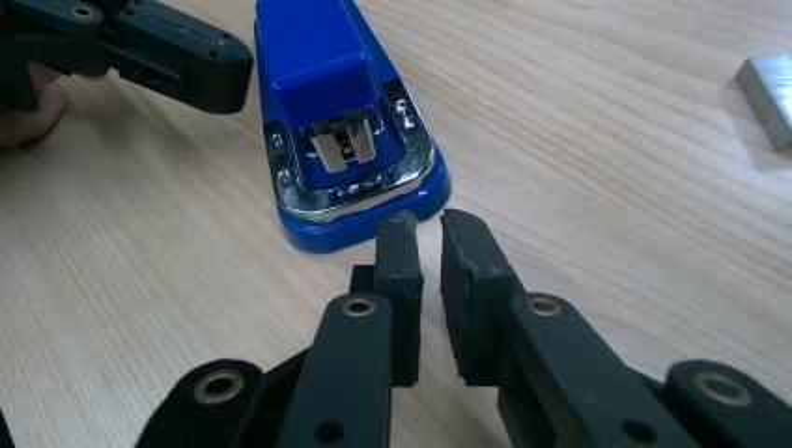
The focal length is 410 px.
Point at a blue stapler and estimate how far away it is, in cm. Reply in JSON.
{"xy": [344, 183], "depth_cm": 12.6}
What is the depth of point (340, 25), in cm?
9.8
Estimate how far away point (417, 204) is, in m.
0.13
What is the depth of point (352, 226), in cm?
12.8
